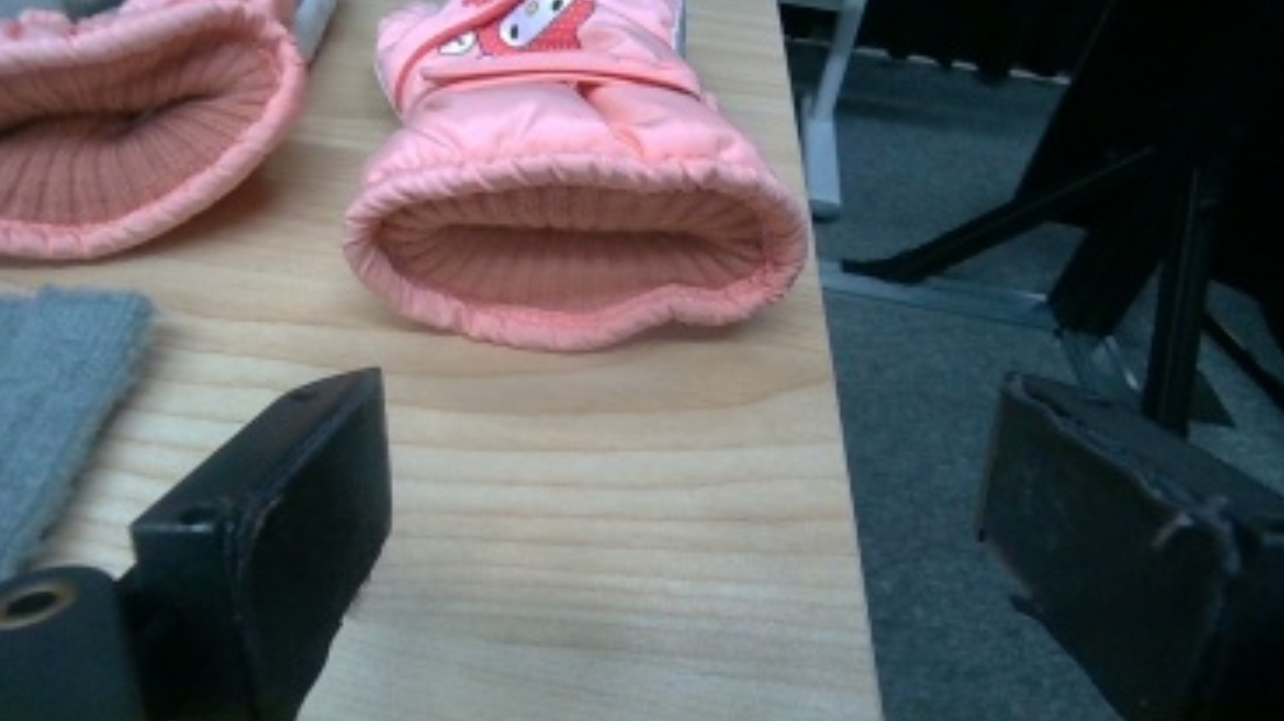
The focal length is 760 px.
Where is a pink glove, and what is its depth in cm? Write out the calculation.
Pixel: (575, 215)
Opposite edges: (376, 157), (757, 157)
Size in pixels = 757 - 376 = 381 px
Actual size ≈ 7.9 cm
Depth = focal length * actual size / size in pixels = 760 * 7.9 / 381 = 15.8 cm
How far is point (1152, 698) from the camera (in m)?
0.07
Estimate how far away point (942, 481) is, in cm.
96.7
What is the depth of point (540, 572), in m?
0.14
